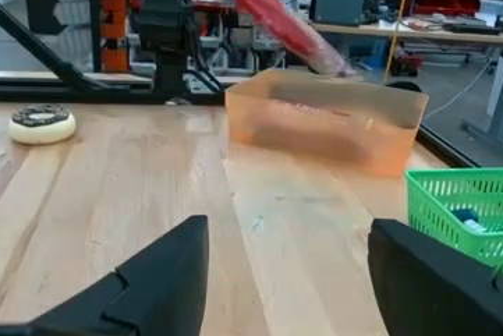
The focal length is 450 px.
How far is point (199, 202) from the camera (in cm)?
47.9
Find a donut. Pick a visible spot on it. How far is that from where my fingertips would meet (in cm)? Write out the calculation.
Where the fingertips would meet: at (287, 231), depth ≈ 10.9 cm
Donut: at (41, 124), depth ≈ 58.2 cm
Ahead = object depth - fingertip depth = 58.2 - 10.9 = 47.3 cm
Right of the fingertips ≈ -27.4 cm
Down from the fingertips ≈ -5.8 cm
Total distance = sqrt(ahead^2 + right^2 + down^2) = sqrt(47.3^2 + (-27.4)^2 + (-5.8)^2) = 55.0 cm
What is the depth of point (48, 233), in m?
0.41
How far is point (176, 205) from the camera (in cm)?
47.0
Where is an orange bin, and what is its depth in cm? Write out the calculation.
Pixel: (304, 113)
Edges: (226, 101), (415, 137)
Size in pixels = sqrt((415 - 226)^2 + (137 - 101)^2) = 192 px
Physical size ≈ 24.2 cm
Depth = focal length * physical size / size in pixels = 450 * 24.2 / 192 = 56.7 cm
